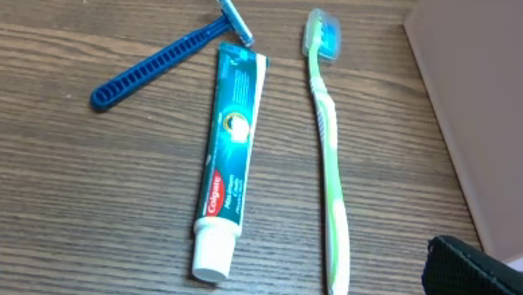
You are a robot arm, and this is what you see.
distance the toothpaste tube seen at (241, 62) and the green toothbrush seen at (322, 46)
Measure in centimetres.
~6.7 centimetres

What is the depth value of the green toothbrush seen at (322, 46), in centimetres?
~29.9 centimetres

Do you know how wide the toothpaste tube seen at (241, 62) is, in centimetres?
~2.0 centimetres

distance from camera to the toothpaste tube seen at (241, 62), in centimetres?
~26.7 centimetres

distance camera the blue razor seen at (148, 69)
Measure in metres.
~0.258 metres

